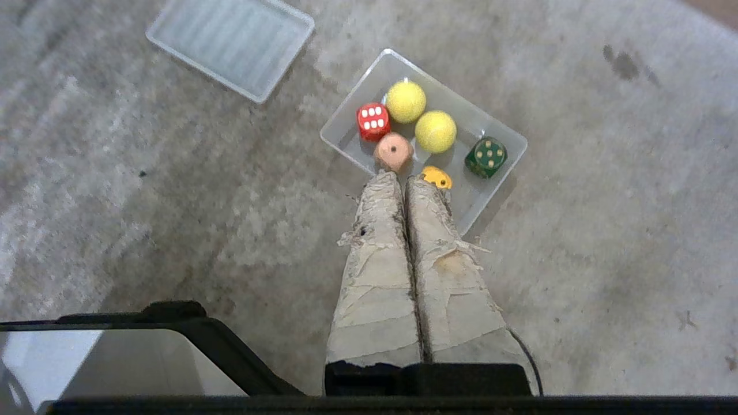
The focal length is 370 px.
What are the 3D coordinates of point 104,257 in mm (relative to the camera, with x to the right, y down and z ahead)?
(-455, 82, 629)

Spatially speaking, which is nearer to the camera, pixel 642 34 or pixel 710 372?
pixel 710 372

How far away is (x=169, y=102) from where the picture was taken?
0.662 metres

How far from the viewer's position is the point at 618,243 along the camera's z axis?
580 millimetres

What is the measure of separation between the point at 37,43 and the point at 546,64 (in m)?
0.936

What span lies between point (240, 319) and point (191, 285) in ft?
0.330

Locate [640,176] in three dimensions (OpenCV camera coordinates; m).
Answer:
(0.439, -0.056, 0.594)

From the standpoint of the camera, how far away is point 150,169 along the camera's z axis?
2.118ft

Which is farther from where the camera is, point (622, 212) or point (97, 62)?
point (97, 62)

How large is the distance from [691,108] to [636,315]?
355 mm

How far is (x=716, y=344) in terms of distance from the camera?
1.826 feet

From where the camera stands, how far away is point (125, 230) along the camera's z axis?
633mm

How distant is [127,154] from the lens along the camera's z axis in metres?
0.653

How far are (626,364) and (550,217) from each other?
24.7cm

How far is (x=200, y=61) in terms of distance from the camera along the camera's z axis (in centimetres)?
66.9

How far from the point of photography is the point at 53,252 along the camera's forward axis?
0.636m

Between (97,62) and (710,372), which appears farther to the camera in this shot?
(97,62)

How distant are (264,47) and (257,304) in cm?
45.2

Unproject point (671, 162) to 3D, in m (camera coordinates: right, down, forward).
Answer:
(0.490, -0.077, 0.595)

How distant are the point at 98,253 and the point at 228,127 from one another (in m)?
0.310

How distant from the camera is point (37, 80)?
2.249ft
